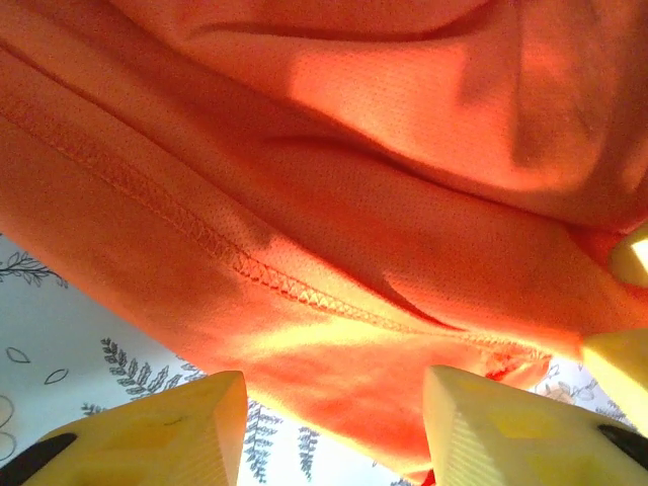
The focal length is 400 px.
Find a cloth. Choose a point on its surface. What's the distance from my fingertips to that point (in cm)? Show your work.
Where the fingertips would meet: pixel (335, 387), depth ≈ 9.4 cm
Cloth: pixel (406, 181), depth ≈ 12.4 cm
Forward = object depth - fingertip depth = 12.4 - 9.4 = 3.0 cm
Right of the fingertips ≈ 2.3 cm
Down from the fingertips ≈ -5.4 cm
Straight-line distance = √(forward² + right² + down²) = √(3.0² + 2.3² + (-5.4)²) = 6.6 cm
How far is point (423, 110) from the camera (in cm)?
11.5
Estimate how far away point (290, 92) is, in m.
0.113
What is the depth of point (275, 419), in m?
0.145
